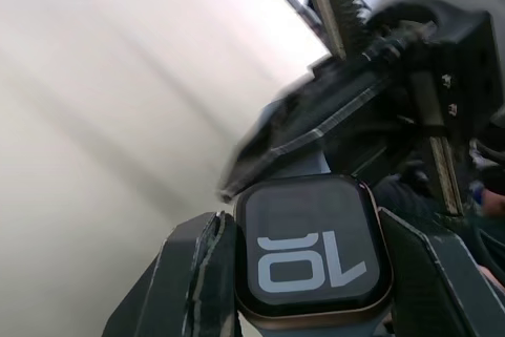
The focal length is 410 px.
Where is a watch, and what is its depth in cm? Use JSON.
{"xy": [314, 269], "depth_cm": 8.7}
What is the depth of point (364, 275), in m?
0.084
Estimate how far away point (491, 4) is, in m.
0.119
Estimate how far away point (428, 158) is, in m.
0.140
